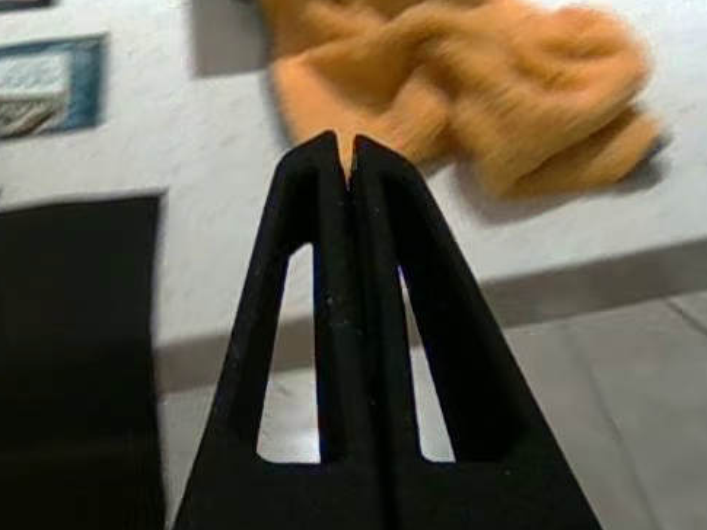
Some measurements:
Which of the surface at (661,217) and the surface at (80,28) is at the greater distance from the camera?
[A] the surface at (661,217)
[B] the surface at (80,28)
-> B
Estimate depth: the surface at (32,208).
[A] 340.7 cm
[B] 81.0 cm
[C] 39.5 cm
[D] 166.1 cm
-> C
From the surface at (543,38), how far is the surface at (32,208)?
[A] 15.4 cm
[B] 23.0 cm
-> B
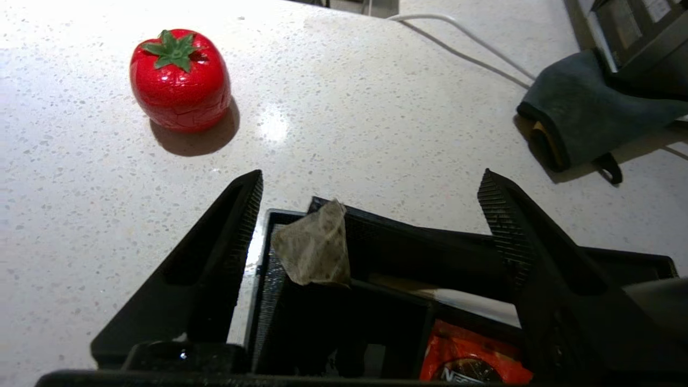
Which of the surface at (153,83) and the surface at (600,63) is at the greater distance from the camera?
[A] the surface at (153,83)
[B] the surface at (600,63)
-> B
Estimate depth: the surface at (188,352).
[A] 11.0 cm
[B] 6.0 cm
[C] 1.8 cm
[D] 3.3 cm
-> B
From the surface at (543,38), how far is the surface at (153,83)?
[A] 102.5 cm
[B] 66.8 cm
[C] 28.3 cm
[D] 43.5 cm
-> D
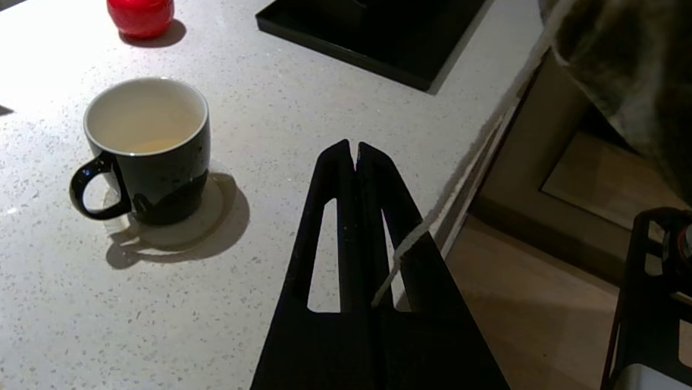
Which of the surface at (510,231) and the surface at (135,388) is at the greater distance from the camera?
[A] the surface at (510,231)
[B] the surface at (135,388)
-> A
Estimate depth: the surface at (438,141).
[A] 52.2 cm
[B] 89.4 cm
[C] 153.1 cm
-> A
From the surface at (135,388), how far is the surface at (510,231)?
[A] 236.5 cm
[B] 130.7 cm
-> B
